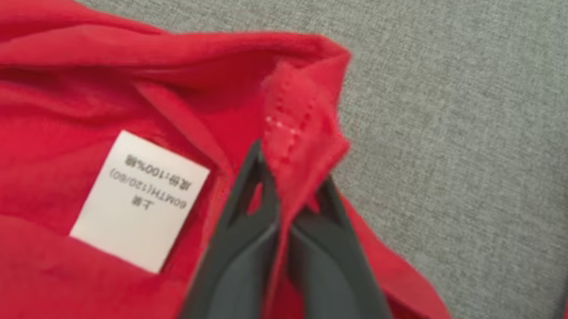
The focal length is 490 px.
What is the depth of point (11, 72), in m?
0.15
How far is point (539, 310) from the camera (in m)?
0.13
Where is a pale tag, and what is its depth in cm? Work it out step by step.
Location: (148, 185)
Edge pixels: (114, 254), (165, 150)
Apparent size = sqrt((165 - 114)^2 + (254 - 150)^2) = 116 px
Real size ≈ 3.0 cm
Distance = focal length * real size / apparent size = 490 * 3.0 / 116 = 12.7 cm
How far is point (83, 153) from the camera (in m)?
0.14
